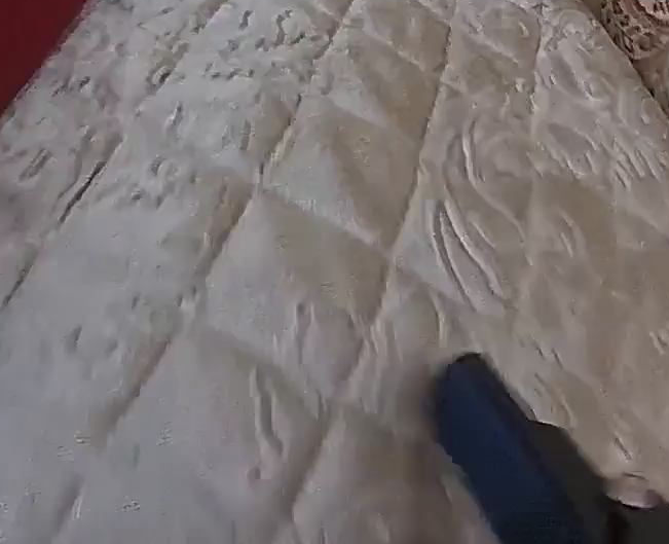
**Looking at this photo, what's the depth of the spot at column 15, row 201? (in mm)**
114 millimetres

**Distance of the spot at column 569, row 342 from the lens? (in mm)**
130 millimetres

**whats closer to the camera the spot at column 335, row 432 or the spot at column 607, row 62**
the spot at column 335, row 432

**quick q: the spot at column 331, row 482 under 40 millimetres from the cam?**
no

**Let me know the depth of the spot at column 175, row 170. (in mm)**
123 millimetres

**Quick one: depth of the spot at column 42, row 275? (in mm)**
108 millimetres

